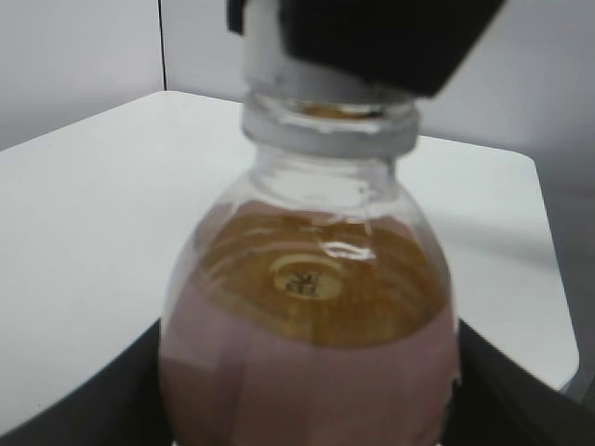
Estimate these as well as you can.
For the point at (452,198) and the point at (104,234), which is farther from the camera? The point at (452,198)
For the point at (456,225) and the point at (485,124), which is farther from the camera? The point at (485,124)
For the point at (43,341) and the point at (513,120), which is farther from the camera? The point at (513,120)
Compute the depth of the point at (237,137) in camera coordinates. About 564 millimeters
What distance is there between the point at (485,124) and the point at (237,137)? About 319 millimeters
